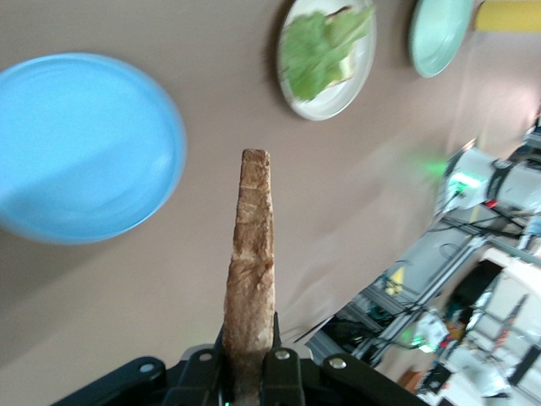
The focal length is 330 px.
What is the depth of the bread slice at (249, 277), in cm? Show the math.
Physical size ≈ 1.8 cm
Edges: (228, 276), (274, 279)
Size in the image = sqrt((274 - 228)^2 + (279 - 276)^2) = 46 px
Depth = focal length * physical size / size in the image = 330 * 1.8 / 46 = 12.9 cm
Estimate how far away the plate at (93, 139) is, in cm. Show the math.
Physical size ≈ 20.1 cm
Edges: (92, 54), (92, 241)
Size in the image = 241 - 54 = 187 px
Depth = focal length * physical size / size in the image = 330 * 20.1 / 187 = 35.5 cm
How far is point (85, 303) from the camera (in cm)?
42.8
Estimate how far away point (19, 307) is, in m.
0.377
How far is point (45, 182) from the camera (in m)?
0.335
